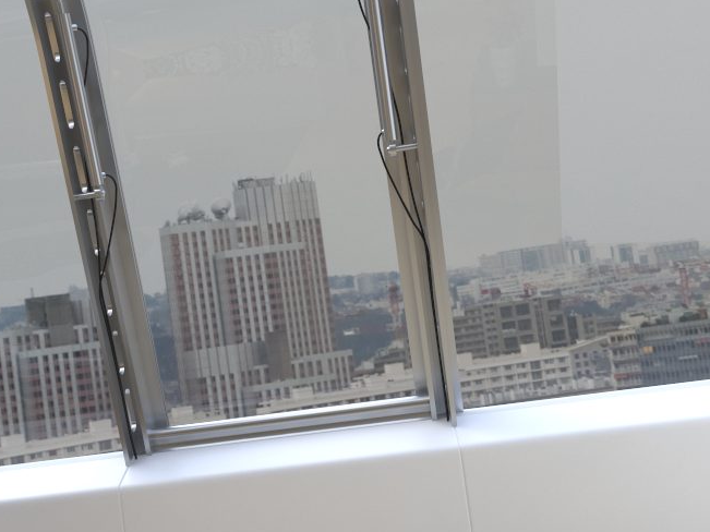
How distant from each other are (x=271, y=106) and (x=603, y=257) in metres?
1.70

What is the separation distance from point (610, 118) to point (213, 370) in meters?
2.20

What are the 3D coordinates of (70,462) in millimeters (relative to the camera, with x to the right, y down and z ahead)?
(-1401, 970, 4651)

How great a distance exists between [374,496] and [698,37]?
2463 millimetres

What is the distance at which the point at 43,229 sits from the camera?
4566 mm

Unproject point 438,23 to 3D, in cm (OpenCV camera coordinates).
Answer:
(37, -108, 437)

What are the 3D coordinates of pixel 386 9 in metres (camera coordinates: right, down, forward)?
(0.14, -1.13, 4.32)

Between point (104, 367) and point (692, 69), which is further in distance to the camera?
point (104, 367)

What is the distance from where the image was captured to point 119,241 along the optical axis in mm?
4538

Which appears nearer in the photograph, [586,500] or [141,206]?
[586,500]

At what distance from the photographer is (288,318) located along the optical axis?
4670mm

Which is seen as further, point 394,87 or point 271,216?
point 271,216

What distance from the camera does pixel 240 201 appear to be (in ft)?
14.9

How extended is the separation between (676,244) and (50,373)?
3068 mm

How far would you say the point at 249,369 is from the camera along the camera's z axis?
4725mm

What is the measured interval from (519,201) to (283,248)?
3.68ft

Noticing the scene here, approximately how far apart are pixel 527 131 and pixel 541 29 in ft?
1.46

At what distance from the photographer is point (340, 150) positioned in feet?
14.7

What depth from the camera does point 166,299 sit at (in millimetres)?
4646

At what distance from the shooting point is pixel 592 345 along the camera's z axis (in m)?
4.70

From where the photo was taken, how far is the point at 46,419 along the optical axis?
15.7 ft
